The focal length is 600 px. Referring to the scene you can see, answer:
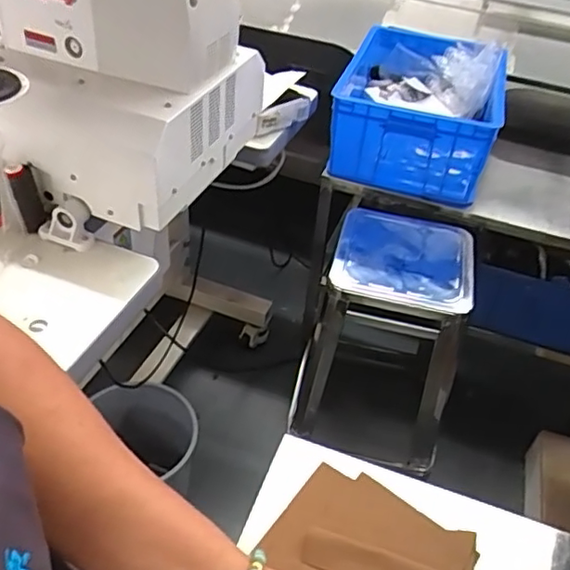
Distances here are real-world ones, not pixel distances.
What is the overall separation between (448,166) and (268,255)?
890 millimetres

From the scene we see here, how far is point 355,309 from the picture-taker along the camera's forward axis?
1.185 metres

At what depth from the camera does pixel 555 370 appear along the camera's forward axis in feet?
5.090

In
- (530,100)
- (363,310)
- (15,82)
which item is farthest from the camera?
(530,100)

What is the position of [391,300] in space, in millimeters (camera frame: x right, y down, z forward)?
(205, 30, 1153)

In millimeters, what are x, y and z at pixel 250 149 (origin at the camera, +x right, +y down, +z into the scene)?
(-74, -285, 1262)

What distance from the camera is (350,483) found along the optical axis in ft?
2.679

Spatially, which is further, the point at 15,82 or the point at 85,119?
the point at 85,119

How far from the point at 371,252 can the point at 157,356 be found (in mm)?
595

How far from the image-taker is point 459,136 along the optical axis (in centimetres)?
126.6

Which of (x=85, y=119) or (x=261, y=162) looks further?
(x=261, y=162)

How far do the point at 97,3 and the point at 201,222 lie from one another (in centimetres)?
150.0

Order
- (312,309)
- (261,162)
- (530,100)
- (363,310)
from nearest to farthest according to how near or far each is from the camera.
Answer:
(363,310)
(261,162)
(530,100)
(312,309)

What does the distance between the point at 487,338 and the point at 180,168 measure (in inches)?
39.49

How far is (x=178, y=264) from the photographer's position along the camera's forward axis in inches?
68.07

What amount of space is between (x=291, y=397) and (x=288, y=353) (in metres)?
0.134

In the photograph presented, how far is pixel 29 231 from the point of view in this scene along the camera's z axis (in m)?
0.970

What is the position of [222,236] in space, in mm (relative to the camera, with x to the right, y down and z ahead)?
(-229, -178, 2188)

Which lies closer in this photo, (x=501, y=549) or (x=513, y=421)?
(x=501, y=549)

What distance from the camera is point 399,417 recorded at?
1629mm

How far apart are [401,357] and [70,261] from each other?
106.2 cm

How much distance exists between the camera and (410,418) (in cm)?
161.5

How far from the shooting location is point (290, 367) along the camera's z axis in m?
1.706
